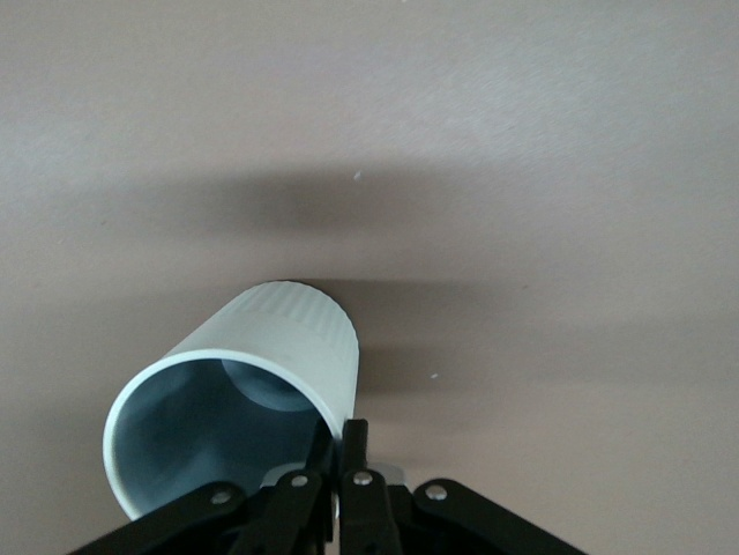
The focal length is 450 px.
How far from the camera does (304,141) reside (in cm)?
21.5

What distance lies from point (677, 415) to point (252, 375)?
228 mm

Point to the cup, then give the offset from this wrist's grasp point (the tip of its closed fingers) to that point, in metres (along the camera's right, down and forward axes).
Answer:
(231, 392), offset (-0.061, -0.002, 0.064)

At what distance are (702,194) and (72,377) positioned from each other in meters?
0.35

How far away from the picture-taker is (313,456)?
134 millimetres

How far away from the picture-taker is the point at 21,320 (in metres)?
0.25

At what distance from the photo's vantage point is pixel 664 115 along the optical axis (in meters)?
0.20

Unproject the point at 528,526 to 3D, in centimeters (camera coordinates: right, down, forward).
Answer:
(3.4, 5.4, 9.7)

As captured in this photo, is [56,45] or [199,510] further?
[56,45]

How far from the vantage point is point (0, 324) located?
255 mm

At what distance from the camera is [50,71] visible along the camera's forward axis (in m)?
0.22

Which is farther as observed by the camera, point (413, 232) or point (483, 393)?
point (483, 393)

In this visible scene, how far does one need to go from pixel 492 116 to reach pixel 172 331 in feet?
0.66

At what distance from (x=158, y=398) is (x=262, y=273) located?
0.08 meters

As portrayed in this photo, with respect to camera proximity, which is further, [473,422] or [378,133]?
[473,422]

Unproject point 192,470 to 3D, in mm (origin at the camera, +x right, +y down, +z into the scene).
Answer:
(-73, 77, 179)

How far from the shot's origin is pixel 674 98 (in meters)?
0.20

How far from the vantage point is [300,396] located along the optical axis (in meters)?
0.24
